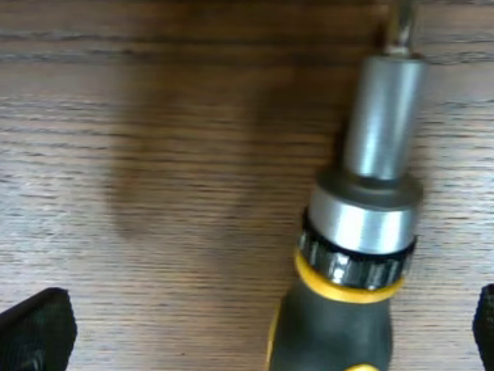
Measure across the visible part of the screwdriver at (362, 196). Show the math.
Physical span ≈ 2.0 cm
Endpoints: (314, 186), (416, 207)
Span in pixels = √((416 − 314)² + (207 − 186)²) = 104 px
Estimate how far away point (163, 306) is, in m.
0.123
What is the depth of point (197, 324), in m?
0.127
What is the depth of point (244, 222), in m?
0.108
